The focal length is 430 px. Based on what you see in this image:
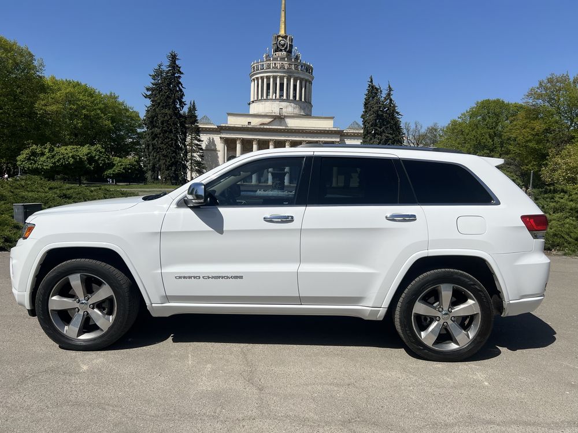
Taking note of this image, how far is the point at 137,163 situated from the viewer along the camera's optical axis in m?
54.7

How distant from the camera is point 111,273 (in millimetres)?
3857

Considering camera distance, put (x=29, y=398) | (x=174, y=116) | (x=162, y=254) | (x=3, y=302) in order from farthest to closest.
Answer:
(x=174, y=116) → (x=3, y=302) → (x=162, y=254) → (x=29, y=398)

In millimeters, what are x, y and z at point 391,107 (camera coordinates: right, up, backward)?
(14007, 14954, -58438)

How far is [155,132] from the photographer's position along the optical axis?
182 ft

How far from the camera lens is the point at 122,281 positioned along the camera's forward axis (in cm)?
386

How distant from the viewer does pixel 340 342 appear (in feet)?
14.2

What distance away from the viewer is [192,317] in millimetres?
5137

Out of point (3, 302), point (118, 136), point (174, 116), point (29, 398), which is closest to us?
point (29, 398)

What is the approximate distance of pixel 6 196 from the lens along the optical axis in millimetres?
11508

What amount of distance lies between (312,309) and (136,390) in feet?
5.17

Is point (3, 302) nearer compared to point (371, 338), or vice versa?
point (371, 338)

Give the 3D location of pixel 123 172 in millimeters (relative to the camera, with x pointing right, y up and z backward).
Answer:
(-19517, 5161, -50625)

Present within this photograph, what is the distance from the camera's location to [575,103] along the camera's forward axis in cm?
4144

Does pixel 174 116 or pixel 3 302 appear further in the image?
pixel 174 116

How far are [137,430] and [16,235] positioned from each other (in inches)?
315

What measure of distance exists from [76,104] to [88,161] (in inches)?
943

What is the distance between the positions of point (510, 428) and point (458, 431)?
357mm

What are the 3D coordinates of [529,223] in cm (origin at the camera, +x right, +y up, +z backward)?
(215, -6, -383)

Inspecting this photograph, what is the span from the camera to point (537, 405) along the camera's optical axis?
314 cm

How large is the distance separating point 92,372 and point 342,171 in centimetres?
276

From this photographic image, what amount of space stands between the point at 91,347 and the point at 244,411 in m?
1.80

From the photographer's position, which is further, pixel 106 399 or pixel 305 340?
pixel 305 340
